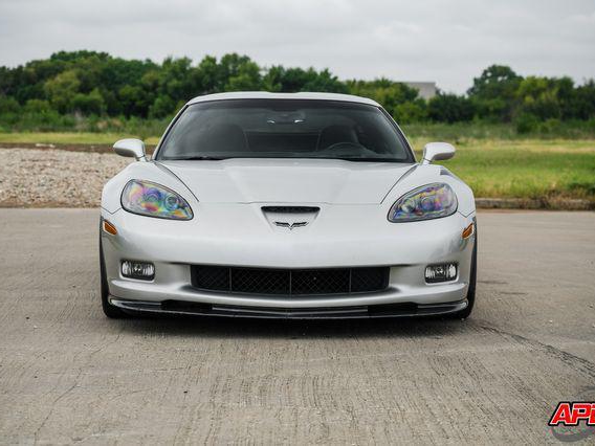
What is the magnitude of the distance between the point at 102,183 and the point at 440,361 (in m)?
13.0

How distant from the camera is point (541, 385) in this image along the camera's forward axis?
13.4ft

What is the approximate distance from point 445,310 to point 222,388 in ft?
5.44

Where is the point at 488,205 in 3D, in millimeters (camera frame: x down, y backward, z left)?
(-270, -14845, -2981)

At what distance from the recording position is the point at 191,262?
15.9 feet

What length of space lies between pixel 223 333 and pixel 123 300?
57 centimetres

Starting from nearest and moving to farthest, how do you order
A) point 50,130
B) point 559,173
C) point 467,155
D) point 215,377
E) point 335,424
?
point 335,424, point 215,377, point 559,173, point 467,155, point 50,130

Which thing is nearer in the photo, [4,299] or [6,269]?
[4,299]

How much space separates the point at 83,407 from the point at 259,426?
72 centimetres

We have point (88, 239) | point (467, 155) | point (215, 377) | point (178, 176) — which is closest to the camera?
point (215, 377)

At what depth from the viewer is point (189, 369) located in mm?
4314

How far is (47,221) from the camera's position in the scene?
37.3 ft

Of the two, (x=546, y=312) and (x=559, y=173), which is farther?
(x=559, y=173)

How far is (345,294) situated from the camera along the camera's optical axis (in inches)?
194

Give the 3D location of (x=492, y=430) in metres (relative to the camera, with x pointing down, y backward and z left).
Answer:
(0.75, -3.41, -0.70)

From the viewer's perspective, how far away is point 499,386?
4.05 meters

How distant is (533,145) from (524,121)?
21136mm

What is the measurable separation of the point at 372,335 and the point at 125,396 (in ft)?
5.60

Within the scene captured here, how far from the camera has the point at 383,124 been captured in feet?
21.9

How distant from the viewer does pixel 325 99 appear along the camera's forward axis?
6.84 meters

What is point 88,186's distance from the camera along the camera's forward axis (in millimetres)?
16215

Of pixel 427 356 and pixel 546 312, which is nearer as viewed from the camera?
pixel 427 356

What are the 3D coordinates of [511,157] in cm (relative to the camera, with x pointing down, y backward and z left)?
(-236, -3439, -774)
